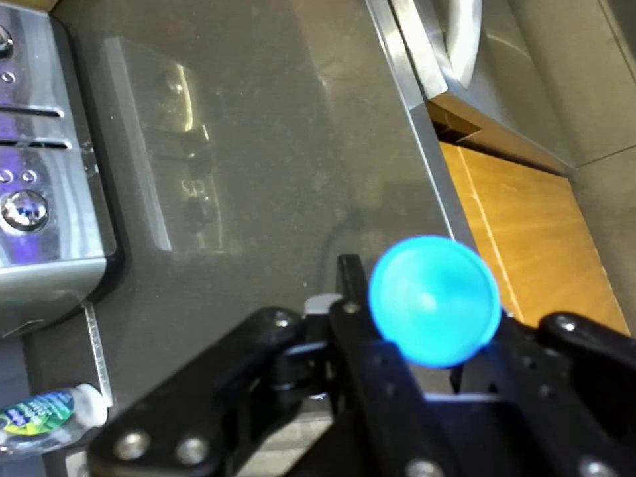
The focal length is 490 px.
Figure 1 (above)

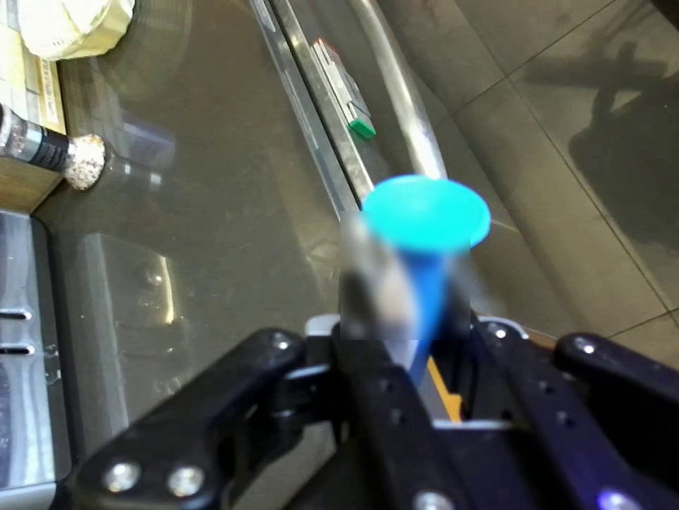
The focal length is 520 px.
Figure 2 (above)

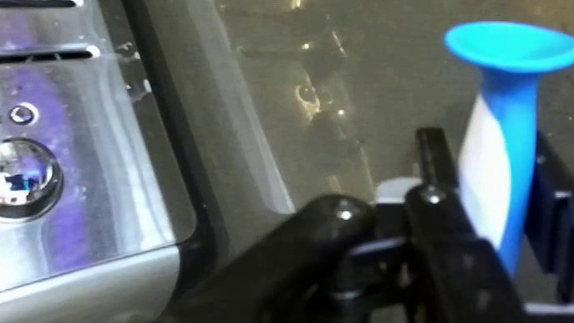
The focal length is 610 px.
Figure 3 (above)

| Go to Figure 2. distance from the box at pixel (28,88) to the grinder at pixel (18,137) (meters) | 0.142 |
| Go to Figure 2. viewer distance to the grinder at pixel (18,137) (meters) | 0.459 |
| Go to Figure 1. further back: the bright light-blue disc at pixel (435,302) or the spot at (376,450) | bright light-blue disc at pixel (435,302) |
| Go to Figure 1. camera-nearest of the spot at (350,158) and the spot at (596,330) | spot at (596,330) |
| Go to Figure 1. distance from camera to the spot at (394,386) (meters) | 0.090 |
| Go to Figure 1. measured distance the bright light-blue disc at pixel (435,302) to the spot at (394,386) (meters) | 0.042 |
